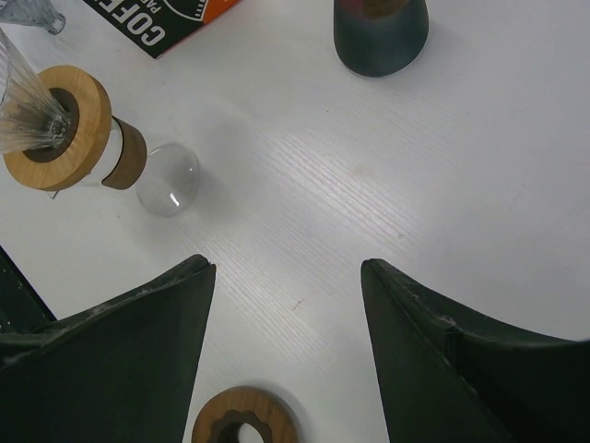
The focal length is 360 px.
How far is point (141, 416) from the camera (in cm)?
8.1
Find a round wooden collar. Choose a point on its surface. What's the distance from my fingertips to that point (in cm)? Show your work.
Where the fingertips would meet: at (286, 264), depth ≈ 14.9 cm
Round wooden collar: at (236, 406), depth ≈ 32.0 cm
Forward = object depth − fingertip depth = 32.0 − 14.9 = 17.1 cm
Right of the fingertips ≈ -4.8 cm
Down from the fingertips ≈ 14.8 cm
Total distance = √(forward² + right² + down²) = √(17.1² + (-4.8)² + 14.8²) = 23.1 cm
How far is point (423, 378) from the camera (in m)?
0.083
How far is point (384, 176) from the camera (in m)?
0.337
